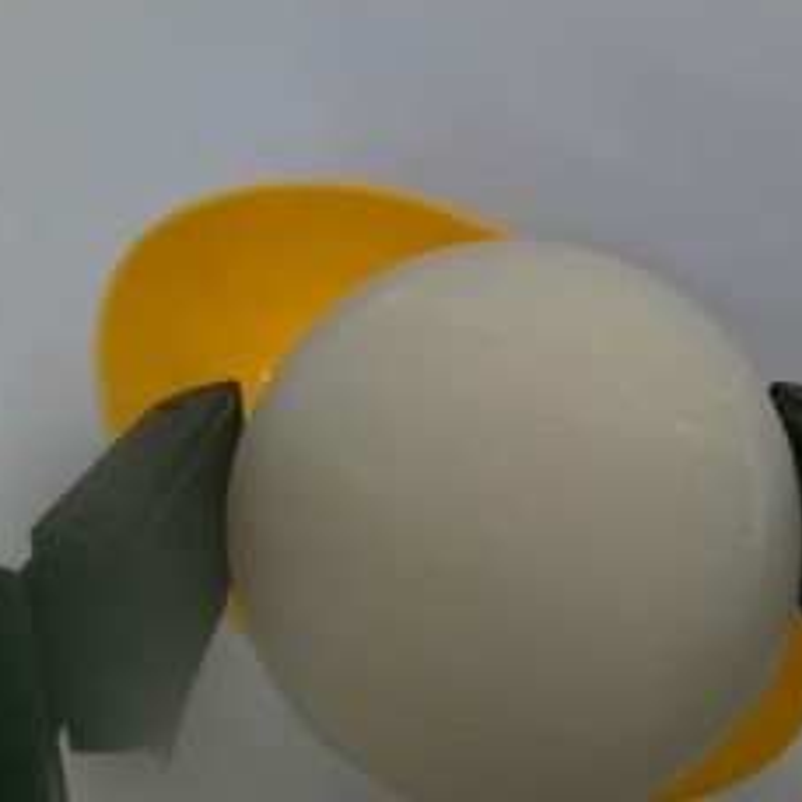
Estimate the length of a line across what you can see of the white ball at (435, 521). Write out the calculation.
Actual size ≈ 6.2 cm
Edges: (229, 521), (796, 521)
Size in pixels = 796 - 229 = 567 px
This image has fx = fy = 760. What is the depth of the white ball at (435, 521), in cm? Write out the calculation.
Depth = focal length × actual size / size in pixels = 760 × 6.2 / 567 = 8.3 cm
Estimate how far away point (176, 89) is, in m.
0.21
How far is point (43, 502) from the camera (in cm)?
18.7
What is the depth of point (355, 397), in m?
0.08
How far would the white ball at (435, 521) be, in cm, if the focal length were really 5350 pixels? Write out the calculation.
Depth = focal length × actual size / size in pixels = 5350 × 6.2 / 567 = 58.5 cm
